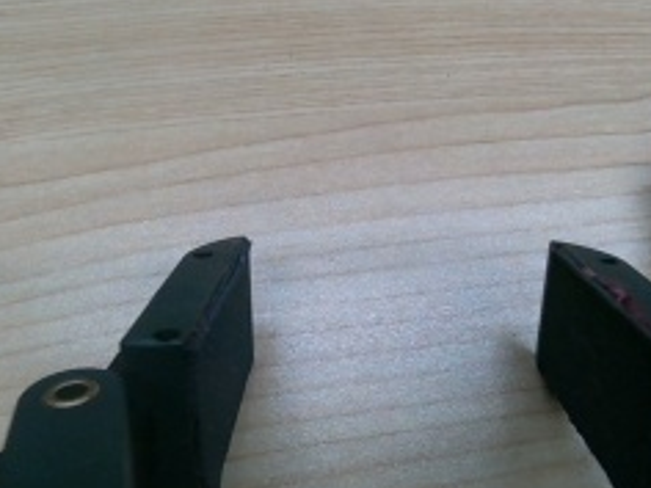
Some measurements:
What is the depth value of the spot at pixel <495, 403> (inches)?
It's 4.1 in away.

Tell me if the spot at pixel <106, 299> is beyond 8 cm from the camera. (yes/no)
Yes

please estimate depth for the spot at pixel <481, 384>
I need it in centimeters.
It's 10.6 cm away.

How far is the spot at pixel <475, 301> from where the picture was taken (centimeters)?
Somewhere near 11.5 cm.

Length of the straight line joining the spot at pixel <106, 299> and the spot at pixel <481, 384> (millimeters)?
72 mm

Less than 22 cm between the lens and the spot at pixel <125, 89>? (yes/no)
Yes

